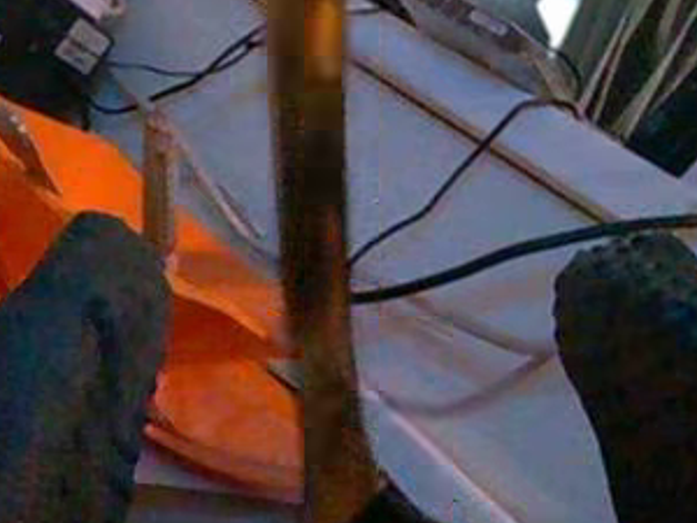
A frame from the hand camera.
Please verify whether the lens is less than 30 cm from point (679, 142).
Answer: no
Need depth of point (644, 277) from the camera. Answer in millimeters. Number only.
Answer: 93
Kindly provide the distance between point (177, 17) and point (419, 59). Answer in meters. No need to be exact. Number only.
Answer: 0.24
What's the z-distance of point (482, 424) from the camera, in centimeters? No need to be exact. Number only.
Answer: 53
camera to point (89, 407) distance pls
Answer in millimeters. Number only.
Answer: 73
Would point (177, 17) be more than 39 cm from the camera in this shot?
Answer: yes
